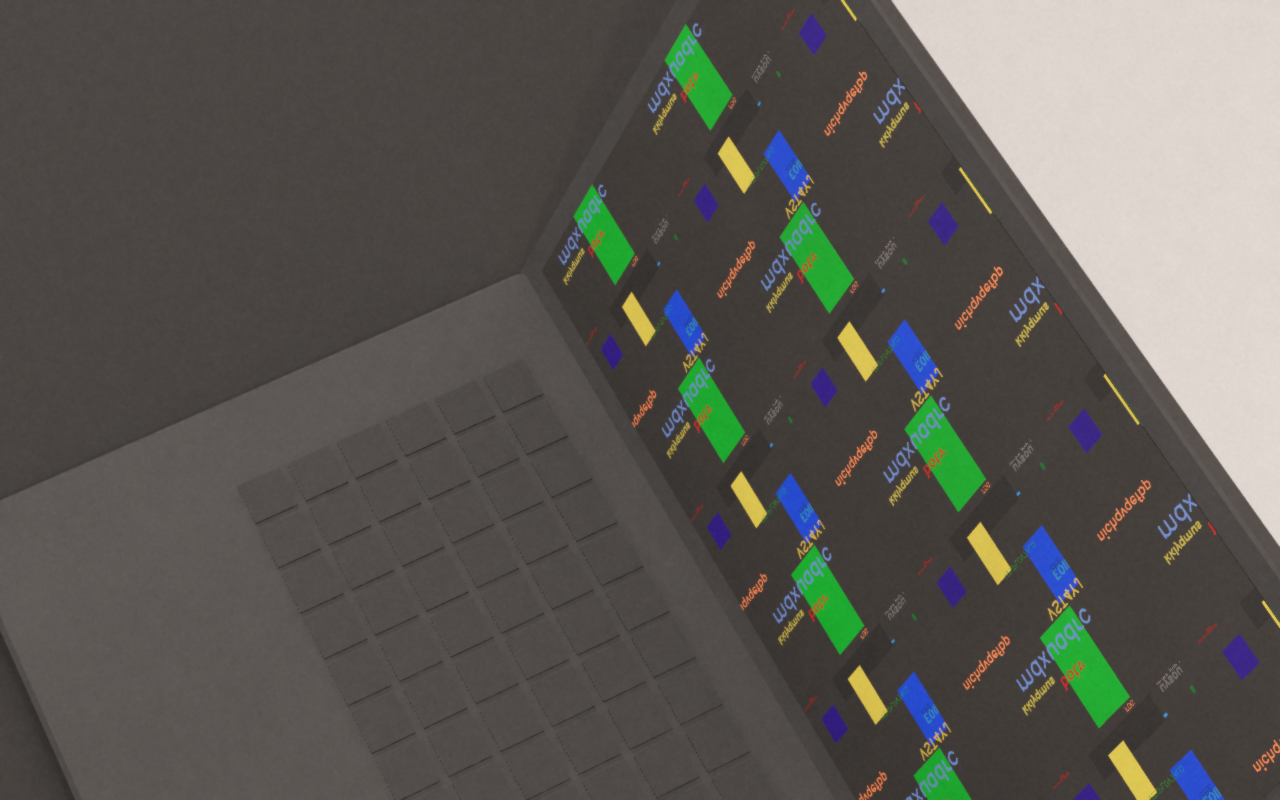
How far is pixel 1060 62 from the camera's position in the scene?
1.78 meters

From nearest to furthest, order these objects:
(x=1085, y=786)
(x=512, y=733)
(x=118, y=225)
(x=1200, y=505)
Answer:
(x=1200, y=505) < (x=1085, y=786) < (x=512, y=733) < (x=118, y=225)

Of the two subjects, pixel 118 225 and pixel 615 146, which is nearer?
pixel 615 146

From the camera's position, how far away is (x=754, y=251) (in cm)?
85.0

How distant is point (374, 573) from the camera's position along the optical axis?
2.938ft

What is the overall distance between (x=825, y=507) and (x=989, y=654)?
80 millimetres

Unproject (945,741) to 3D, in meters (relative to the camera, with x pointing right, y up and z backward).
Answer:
(0.094, -0.105, -0.811)

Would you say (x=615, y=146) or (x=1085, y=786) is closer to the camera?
(x=1085, y=786)

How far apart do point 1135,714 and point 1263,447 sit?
0.93m

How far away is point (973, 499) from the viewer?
0.79m

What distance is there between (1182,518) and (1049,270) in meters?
0.08

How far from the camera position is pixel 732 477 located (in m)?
0.88

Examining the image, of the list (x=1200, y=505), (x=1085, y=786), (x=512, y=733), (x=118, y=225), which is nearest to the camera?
(x=1200, y=505)

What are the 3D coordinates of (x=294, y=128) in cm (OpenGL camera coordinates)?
(-13.2, 10.3, -100.0)

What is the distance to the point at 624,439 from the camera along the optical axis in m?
0.92

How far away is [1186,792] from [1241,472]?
92.8 centimetres

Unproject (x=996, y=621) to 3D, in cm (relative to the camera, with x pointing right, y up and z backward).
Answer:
(10.7, -6.6, -78.6)

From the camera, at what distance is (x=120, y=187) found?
0.99m

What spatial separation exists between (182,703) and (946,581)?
0.26 metres

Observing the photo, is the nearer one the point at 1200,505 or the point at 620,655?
the point at 1200,505

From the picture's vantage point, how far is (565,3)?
1030 millimetres

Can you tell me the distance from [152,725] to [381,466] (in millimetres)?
120

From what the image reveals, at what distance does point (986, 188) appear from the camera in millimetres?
763
